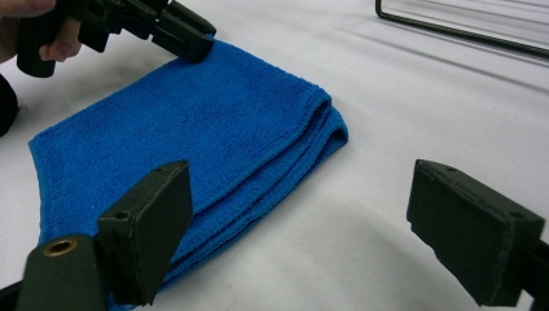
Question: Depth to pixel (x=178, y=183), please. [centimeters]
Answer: About 8.7 cm.

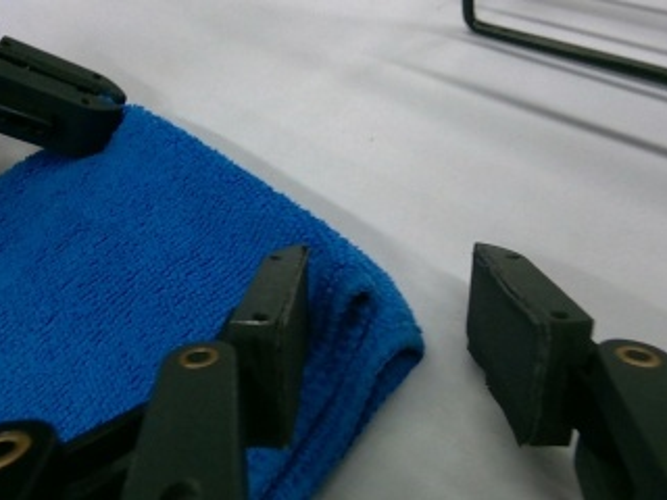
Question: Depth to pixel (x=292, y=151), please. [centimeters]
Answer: About 15.8 cm.

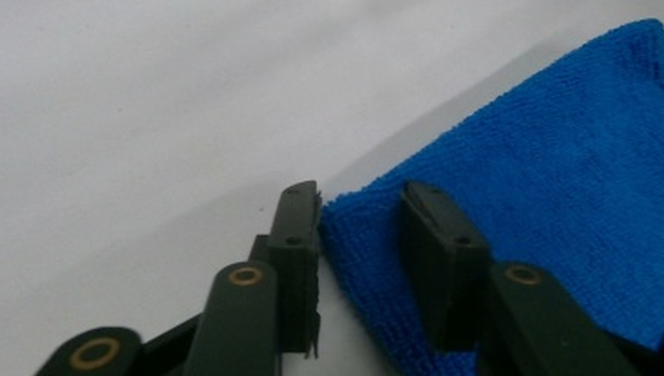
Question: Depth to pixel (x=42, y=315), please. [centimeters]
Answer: About 8.9 cm.

